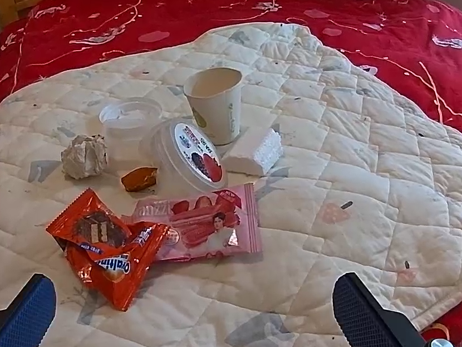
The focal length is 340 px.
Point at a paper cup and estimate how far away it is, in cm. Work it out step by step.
Position in the image: (212, 92)
Opposite edges: (189, 105), (241, 107)
Span in the image = sqrt((241 - 189)^2 + (107 - 105)^2) = 52 px
Real span: about 6.5 cm
Distance = focal length * real span / span in the image = 340 * 6.5 / 52 = 42.5 cm
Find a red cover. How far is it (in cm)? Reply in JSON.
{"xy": [441, 59], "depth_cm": 68.5}
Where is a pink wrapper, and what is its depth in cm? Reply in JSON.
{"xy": [221, 223], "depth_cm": 30.8}
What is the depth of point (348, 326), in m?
0.094
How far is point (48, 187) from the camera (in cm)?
39.1
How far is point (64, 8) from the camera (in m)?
1.356
